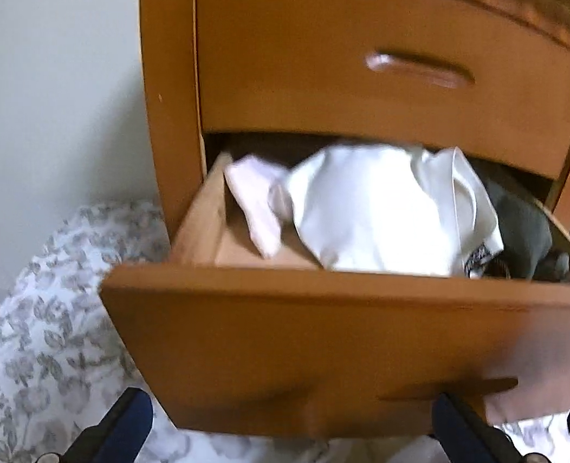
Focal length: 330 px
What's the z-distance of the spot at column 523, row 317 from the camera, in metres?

0.13 m

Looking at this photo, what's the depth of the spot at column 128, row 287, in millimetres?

127 mm

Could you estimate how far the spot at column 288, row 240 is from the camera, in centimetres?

31 cm

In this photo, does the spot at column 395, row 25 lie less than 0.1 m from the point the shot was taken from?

no

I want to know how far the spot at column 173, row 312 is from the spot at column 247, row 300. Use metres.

0.03 m

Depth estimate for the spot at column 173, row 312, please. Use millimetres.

132 mm

